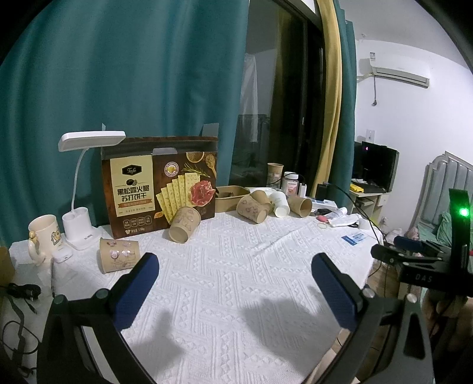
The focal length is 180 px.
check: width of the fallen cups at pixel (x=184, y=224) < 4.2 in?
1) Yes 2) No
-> 1
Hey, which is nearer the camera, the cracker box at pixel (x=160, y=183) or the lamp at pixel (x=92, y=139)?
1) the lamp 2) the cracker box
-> 1
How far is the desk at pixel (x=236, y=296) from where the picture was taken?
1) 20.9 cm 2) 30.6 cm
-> 2
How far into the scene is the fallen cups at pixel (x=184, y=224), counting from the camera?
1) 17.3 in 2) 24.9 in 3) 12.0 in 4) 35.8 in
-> 1
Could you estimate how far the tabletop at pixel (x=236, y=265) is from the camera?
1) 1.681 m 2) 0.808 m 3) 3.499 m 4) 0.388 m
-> 4
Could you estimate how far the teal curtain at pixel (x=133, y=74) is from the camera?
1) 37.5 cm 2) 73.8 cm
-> 1
